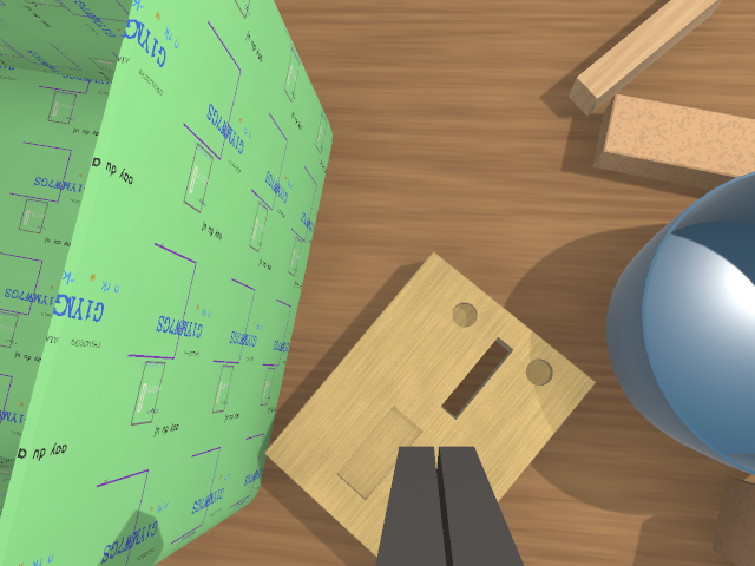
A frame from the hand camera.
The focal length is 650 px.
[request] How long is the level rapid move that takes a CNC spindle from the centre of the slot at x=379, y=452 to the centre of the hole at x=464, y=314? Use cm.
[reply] 7.6 centimeters
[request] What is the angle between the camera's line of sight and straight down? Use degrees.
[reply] 10°
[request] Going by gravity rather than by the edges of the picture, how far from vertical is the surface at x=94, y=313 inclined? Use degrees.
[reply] 0°
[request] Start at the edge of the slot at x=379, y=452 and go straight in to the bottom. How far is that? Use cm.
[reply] 0.3 centimeters
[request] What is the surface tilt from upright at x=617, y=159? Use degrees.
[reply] 1°
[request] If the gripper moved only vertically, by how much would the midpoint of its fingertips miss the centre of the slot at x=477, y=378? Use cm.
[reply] 2.4 centimeters
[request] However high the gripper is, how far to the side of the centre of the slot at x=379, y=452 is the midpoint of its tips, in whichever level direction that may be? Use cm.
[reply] 3.4 centimeters
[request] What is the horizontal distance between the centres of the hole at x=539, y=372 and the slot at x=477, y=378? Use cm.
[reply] 2.9 centimeters
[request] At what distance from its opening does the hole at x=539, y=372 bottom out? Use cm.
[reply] 0.8 centimeters
